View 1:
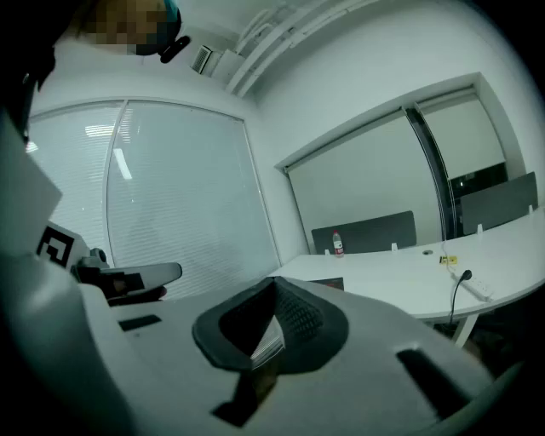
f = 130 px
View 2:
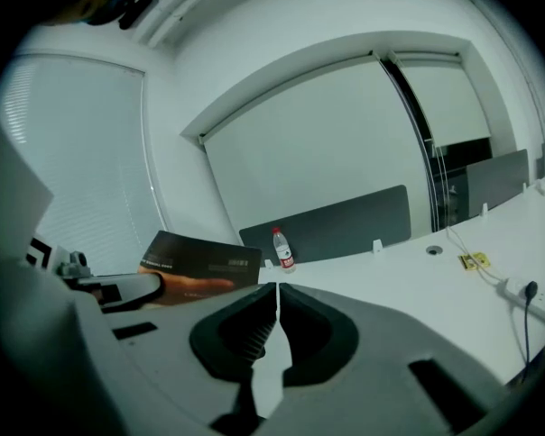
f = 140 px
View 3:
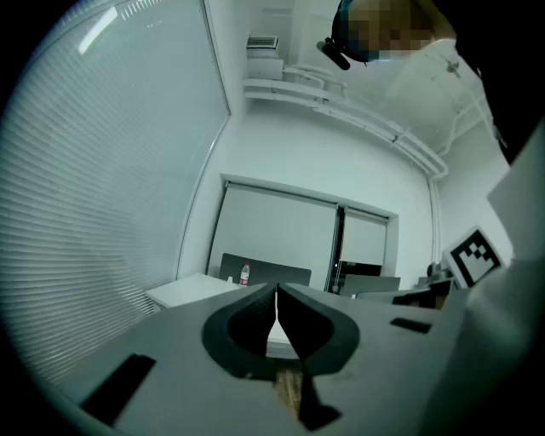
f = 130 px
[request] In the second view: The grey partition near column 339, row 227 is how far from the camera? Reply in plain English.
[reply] The depth at the grey partition near column 339, row 227 is 518 mm.
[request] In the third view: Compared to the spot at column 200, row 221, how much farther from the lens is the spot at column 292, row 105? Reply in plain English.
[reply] The additional distance from the camera to the spot at column 292, row 105, beyond the spot at column 200, row 221, is 509 mm.
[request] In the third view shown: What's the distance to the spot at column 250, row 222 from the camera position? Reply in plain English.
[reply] The spot at column 250, row 222 lies at roughly 1311 mm from the camera.
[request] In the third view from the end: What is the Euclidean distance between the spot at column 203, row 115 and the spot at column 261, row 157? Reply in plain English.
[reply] Measured in 3D, the distance from the spot at column 203, row 115 to the spot at column 261, row 157 is 741 mm.
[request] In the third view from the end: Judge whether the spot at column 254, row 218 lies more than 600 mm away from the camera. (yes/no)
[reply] Yes
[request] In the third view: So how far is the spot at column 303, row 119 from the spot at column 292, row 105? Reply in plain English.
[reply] Going straight from the spot at column 303, row 119 to the spot at column 292, row 105 covers 361 mm.
